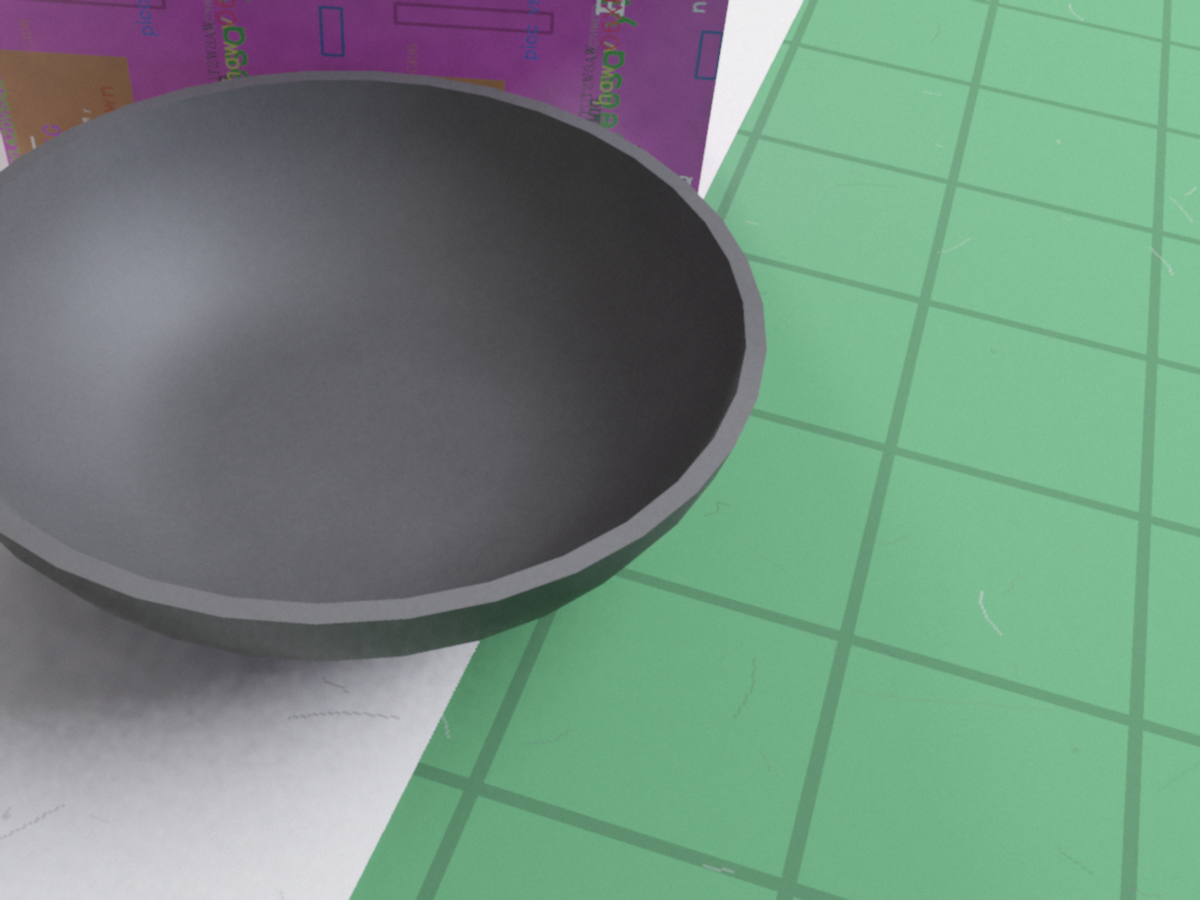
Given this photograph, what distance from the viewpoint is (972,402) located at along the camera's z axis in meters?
0.26

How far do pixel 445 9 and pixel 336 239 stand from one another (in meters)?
0.04

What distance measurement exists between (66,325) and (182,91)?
0.04 metres

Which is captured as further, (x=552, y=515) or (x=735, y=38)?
(x=735, y=38)

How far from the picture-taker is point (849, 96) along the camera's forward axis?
32.8cm

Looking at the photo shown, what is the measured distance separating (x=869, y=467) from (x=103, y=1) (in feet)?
0.50

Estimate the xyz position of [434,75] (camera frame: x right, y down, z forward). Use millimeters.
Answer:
(-30, -67, 258)

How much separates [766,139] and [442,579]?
0.14 metres

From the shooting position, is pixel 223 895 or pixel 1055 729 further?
pixel 1055 729

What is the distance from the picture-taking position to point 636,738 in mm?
200

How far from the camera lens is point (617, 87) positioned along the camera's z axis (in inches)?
10.25

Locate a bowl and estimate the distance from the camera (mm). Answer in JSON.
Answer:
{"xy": [357, 361], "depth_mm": 244}

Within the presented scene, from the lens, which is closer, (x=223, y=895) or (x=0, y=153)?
(x=223, y=895)

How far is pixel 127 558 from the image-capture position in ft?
0.66

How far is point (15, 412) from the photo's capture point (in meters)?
0.21

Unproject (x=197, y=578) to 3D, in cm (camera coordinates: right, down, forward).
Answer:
(-5.7, 1.8, 20.5)

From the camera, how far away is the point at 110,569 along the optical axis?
6.61 inches

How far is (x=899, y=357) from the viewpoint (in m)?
0.26
